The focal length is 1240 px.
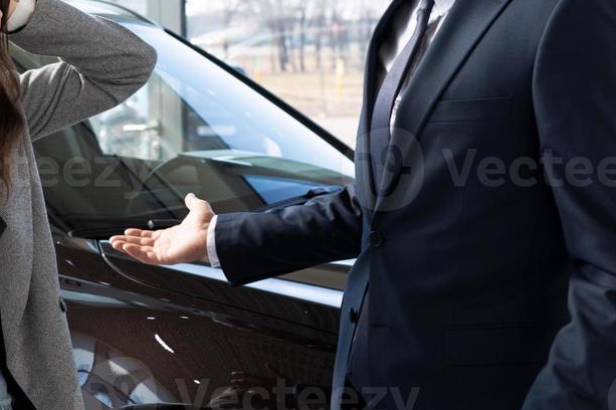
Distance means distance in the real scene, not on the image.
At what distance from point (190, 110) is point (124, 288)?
2.57ft

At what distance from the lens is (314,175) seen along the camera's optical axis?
2.75 metres

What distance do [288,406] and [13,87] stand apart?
660 mm

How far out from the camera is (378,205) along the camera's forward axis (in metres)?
1.58

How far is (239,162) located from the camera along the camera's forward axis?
2.73 m

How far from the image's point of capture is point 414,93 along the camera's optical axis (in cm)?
155

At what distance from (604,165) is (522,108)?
0.12m

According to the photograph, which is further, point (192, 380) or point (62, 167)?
point (62, 167)

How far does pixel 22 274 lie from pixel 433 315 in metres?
0.58

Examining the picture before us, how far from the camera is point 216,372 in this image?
2.03 m

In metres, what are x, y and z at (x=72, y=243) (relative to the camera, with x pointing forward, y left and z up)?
(2.26, 0.43, -0.07)

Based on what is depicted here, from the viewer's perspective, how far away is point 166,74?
2871mm

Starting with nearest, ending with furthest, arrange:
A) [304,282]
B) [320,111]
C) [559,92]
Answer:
[559,92]
[304,282]
[320,111]

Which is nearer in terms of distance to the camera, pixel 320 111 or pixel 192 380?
pixel 192 380

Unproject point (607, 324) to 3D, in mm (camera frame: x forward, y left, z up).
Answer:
(1357, -315, -126)

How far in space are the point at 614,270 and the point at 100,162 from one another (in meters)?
1.43

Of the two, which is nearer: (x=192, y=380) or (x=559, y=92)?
(x=559, y=92)

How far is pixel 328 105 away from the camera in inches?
217

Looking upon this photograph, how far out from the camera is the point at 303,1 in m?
5.50

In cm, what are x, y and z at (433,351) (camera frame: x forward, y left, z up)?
(154, -15, -18)

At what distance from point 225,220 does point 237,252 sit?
0.20ft

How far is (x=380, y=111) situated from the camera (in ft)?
5.38

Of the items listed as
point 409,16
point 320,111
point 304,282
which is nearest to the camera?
point 409,16
